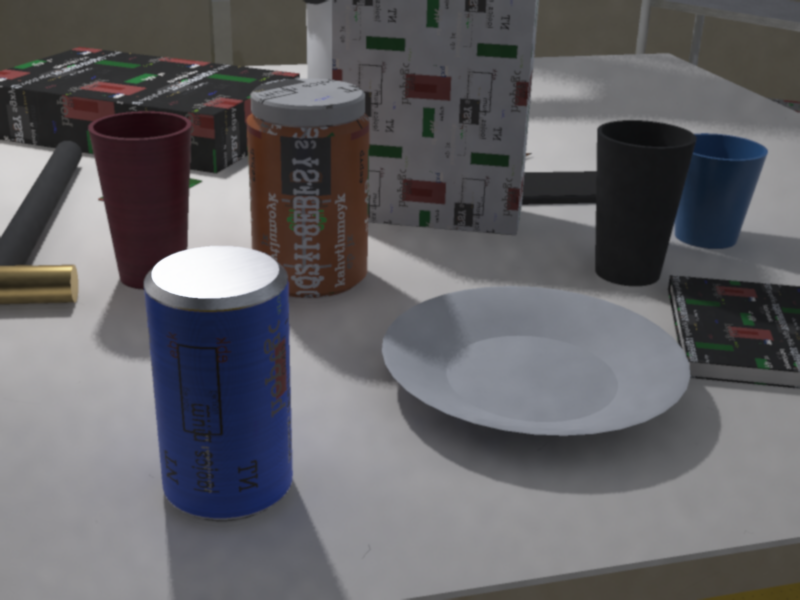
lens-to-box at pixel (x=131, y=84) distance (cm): 103.1
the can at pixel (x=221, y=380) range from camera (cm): 45.9
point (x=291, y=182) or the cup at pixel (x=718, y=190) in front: point (x=291, y=182)
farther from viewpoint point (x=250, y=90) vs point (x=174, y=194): point (x=250, y=90)
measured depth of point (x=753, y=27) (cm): 367.2
